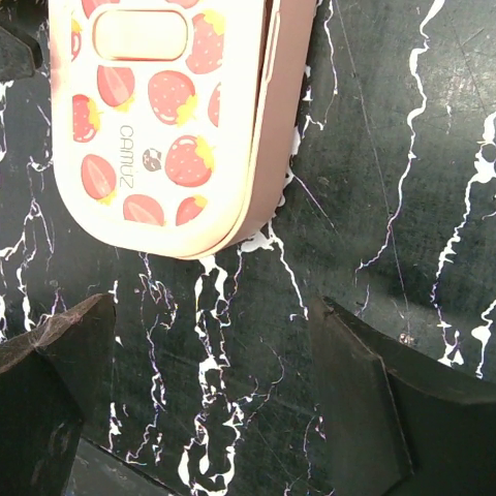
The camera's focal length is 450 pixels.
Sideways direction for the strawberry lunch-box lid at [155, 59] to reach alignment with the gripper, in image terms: right.
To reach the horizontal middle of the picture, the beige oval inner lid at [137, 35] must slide right.
